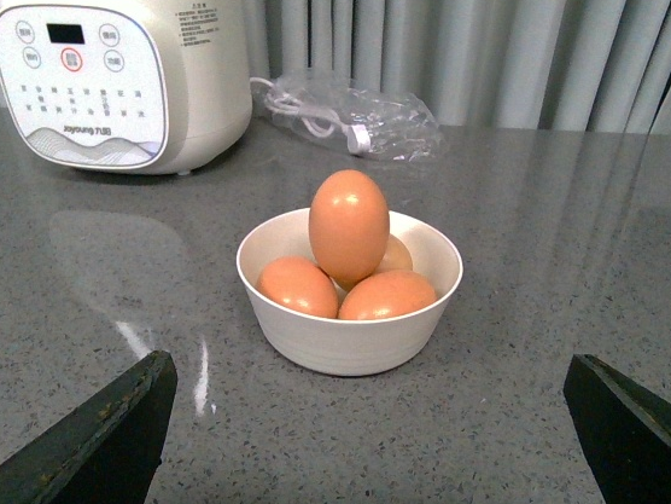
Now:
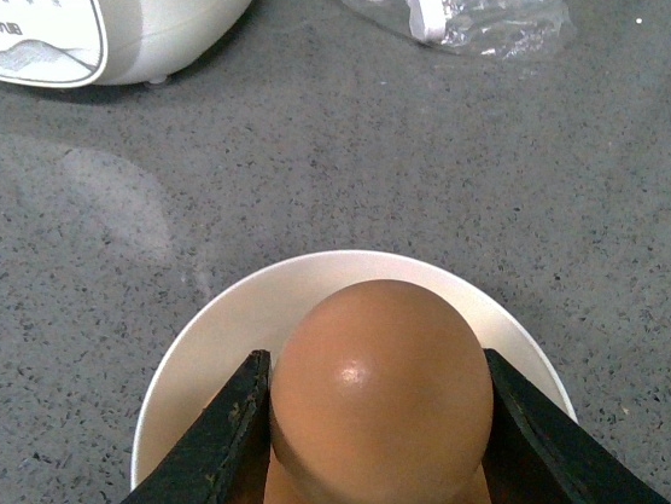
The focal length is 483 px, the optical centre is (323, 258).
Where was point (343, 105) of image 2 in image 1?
[311, 183]
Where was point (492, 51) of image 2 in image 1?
[402, 157]
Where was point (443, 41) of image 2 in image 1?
[370, 150]
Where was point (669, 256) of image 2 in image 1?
[514, 236]
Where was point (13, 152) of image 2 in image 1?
[89, 208]
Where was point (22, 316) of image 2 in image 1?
[120, 276]
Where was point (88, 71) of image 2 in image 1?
[149, 157]
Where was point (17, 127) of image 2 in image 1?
[88, 197]
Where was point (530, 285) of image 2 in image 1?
hidden
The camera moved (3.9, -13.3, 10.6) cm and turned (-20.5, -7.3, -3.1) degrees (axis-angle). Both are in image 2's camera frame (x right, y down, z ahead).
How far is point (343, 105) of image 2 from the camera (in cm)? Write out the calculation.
In image 1: (311, 183)
Lens distortion: small
Corrected for the turn = (311, 183) rotated by (20.5, 7.3, 3.1) degrees = (386, -13)
Disparity in y = -13 - 105 = -118 px
Pixels from centre = -13 - 258 = -271 px
Depth = (focal length · move down - pixels from centre · move ahead) / disparity = (483 · (-13.3) - (-271) · 10.6) / (-118) = (-6423.9 - (-2872.6)) / (-118) = -3551.3 / (-118) = 30.1 cm
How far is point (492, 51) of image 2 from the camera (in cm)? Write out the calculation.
In image 1: (402, 157)
Lens distortion: small
Corrected for the turn = (402, 157) rotated by (20.5, 7.3, 3.1) degrees = (498, -47)
Disparity in y = -47 - 51 = -98 px
Pixels from centre = -47 - 258 = -305 px
Depth = (focal length · move down - pixels from centre · move ahead) / disparity = (483 · (-13.3) - (-305) · 10.6) / (-98) = (-6423.9 - (-3233)) / (-98) = -3190.9 / (-98) = 32.6 cm
